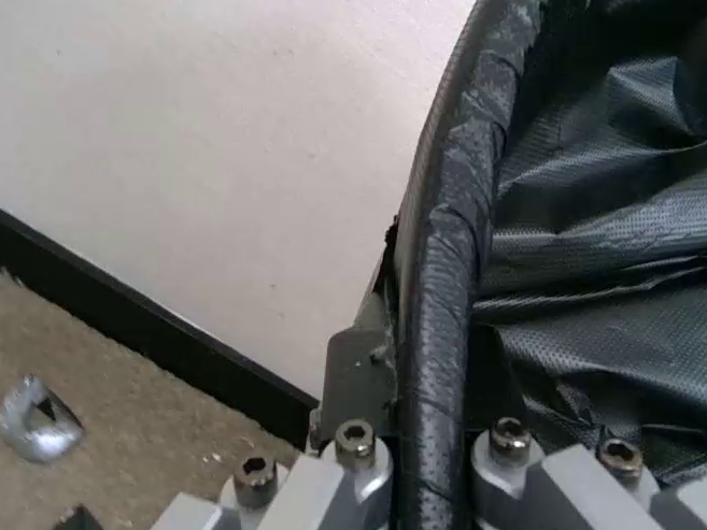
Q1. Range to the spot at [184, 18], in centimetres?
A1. Roughly 38.9 cm.

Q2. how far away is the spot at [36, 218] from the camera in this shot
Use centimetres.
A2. Looks like 48.4 cm.

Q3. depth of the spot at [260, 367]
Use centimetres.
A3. The spot at [260, 367] sits about 53.9 cm away.

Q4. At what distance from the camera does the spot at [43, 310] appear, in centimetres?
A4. The spot at [43, 310] sits about 50.5 cm away.

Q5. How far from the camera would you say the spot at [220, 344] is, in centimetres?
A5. I'd estimate 52.9 cm.

